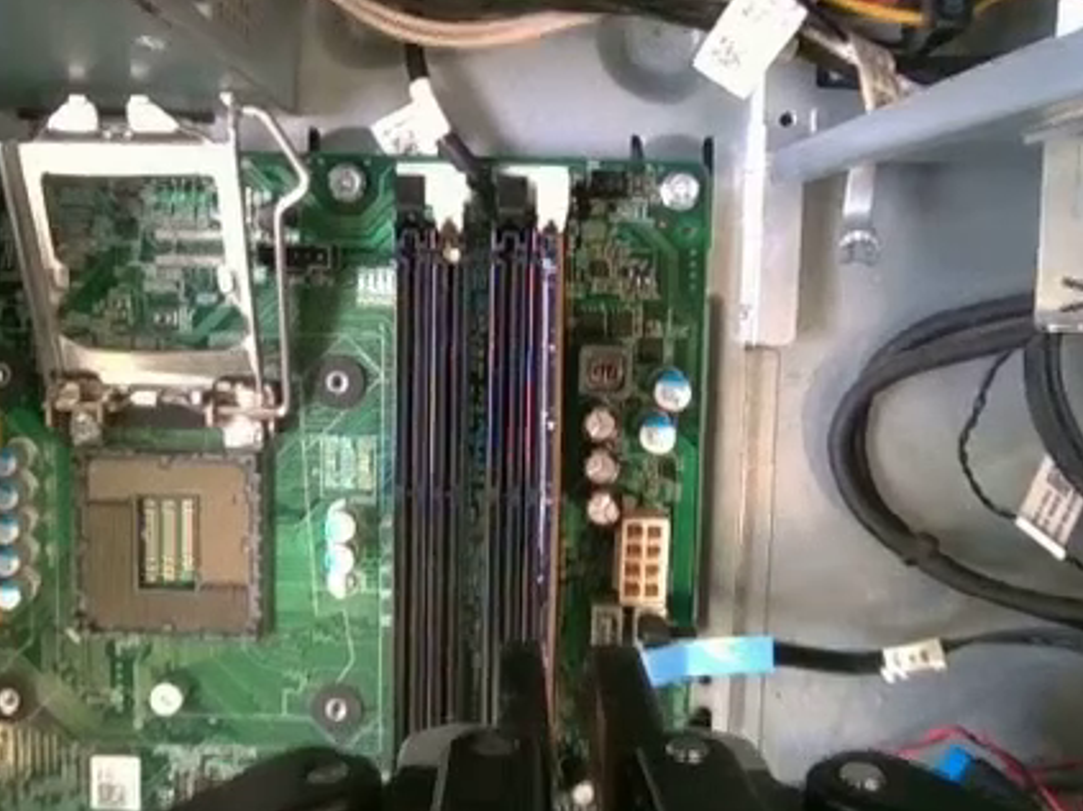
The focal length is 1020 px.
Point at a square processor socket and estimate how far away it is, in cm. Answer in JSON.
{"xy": [167, 523], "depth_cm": 22.6}
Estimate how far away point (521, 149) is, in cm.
22.9
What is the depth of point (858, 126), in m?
0.161
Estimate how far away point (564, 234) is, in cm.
21.2
